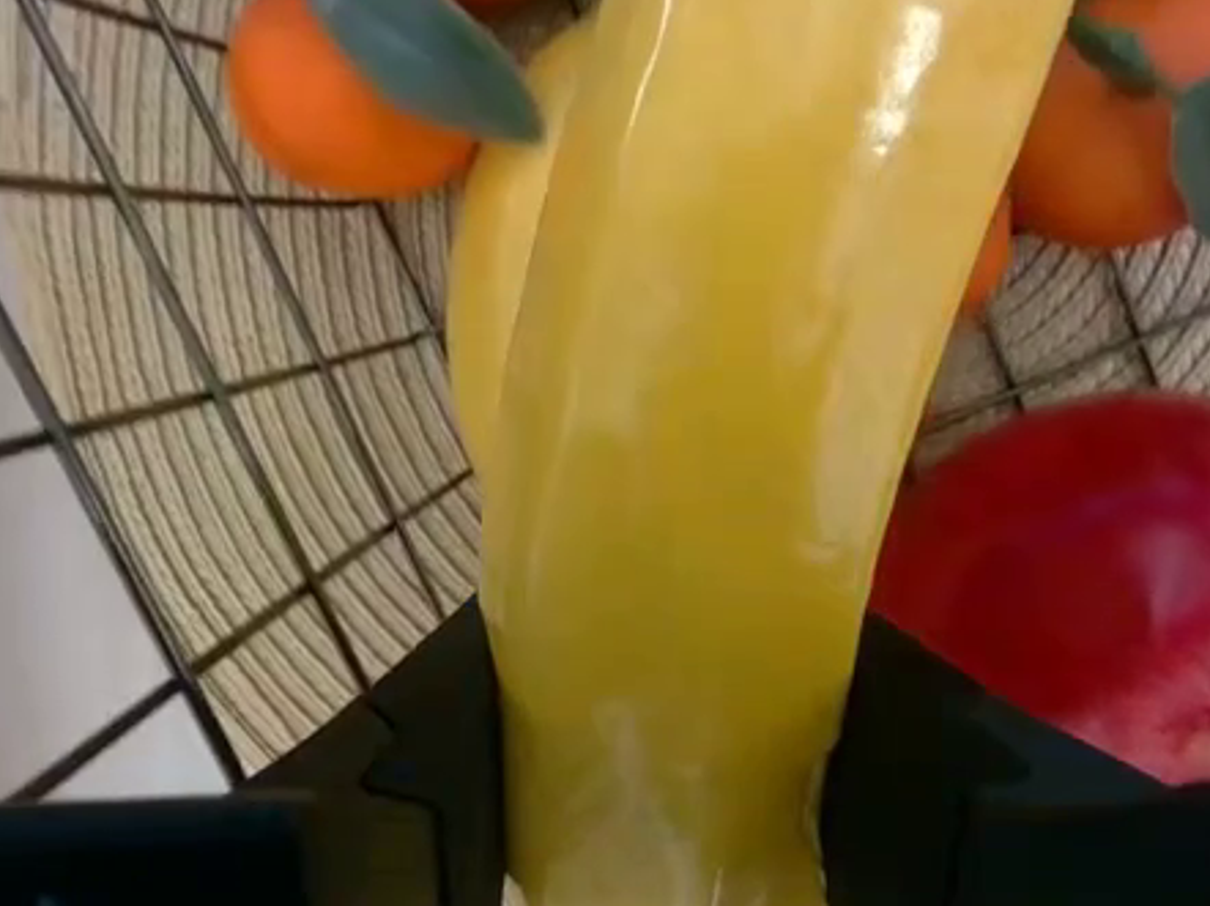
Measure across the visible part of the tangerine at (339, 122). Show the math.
True span ≈ 3.9 cm
Endpoints: (234, 27), (414, 190)
Apparent span = √((414 - 234)² + (190 - 27)²) = 243 px
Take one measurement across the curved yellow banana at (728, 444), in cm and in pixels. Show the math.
True span ≈ 3.3 cm
Endpoints: (505, 388), (893, 486)
Apparent span = √((893 - 505)² + (486 - 388)²) = 400 px
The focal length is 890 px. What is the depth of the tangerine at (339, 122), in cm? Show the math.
Distance from the camera = focal length · true span / apparent span = 890 · 3.9 / 243 = 14.3 cm
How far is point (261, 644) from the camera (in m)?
0.193
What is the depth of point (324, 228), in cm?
18.0
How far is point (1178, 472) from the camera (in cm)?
11.5
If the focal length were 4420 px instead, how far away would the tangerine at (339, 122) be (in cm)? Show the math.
Distance from the camera = focal length · true span / apparent span = 4420 · 3.9 / 243 = 70.9 cm
